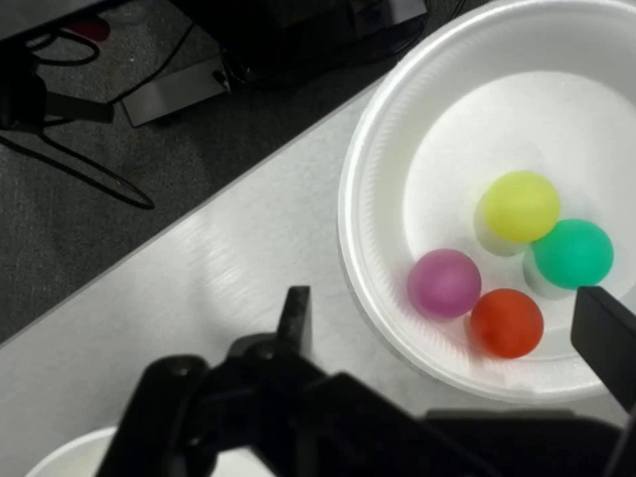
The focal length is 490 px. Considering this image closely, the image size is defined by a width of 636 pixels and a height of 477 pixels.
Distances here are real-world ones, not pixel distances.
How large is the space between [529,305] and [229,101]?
35.89 inches

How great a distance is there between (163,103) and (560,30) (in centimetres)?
88.2

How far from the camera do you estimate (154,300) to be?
1.016 feet

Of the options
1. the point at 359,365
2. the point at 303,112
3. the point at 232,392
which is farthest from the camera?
the point at 303,112

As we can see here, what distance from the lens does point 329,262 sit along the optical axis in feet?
0.973

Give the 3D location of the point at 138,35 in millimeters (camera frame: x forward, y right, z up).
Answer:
(1049, -376, 427)

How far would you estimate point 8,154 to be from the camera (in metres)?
1.107

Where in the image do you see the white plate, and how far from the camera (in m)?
(536,108), 0.269 m

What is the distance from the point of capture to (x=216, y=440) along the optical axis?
115 mm

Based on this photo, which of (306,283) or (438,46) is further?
(306,283)

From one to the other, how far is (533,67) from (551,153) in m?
0.050

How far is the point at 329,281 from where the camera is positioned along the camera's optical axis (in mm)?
299

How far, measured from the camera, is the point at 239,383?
0.372 ft

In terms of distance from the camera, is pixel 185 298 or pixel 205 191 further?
pixel 205 191

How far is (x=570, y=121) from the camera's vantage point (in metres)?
0.269

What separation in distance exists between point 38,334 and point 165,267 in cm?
9.5

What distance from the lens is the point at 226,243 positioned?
30.0 cm

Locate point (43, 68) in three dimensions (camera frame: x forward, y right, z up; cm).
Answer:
(107.6, -58.3, 36.3)
